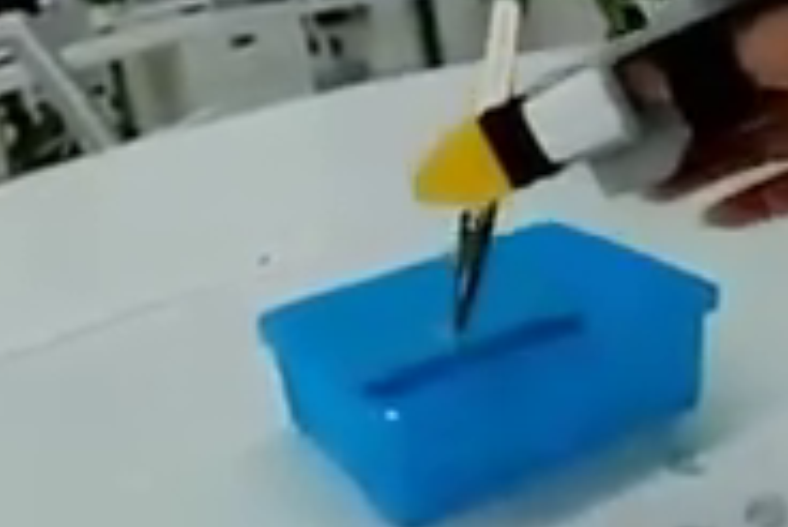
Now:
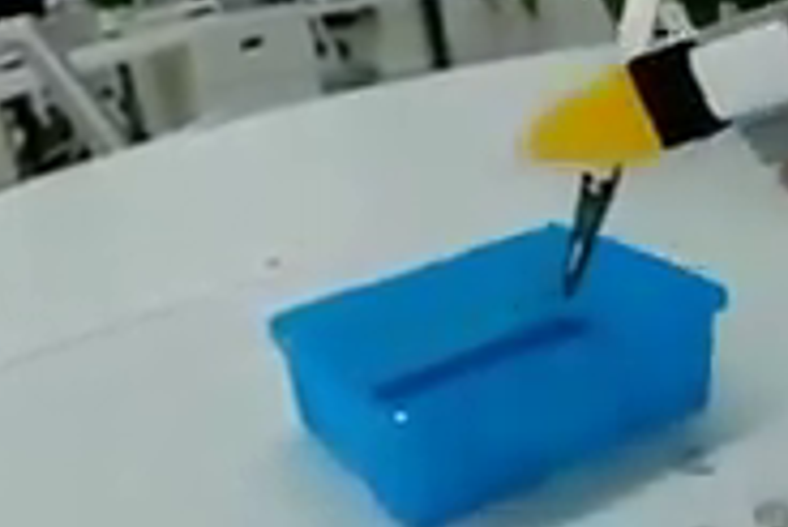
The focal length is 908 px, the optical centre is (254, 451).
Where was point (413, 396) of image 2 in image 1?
[403, 394]
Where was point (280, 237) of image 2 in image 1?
[271, 235]
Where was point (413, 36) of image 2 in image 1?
[406, 34]
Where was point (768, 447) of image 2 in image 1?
[758, 447]
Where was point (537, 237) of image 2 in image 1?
[528, 236]
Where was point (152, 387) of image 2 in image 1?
[141, 384]
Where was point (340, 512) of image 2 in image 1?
[329, 509]
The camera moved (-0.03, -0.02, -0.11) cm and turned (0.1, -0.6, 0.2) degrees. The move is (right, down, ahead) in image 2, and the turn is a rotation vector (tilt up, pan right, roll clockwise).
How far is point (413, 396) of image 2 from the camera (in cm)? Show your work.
In image 1: (403, 394)
Lens distortion: small
Corrected for the turn = (403, 394) rotated by (-0.1, 0.6, -0.2) degrees = (413, 395)
Shift in y = 395 − 396 = -1 px, too small to triangulate
Depth by eye ≈ 41.2 cm
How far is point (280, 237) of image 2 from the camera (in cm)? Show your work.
In image 1: (271, 235)
Lens distortion: small
Corrected for the turn = (271, 235) rotated by (-0.1, 0.6, -0.2) degrees = (280, 237)
Shift in x = 280 − 280 = 0 px, too small to triangulate
Depth by eye ≈ 64.9 cm
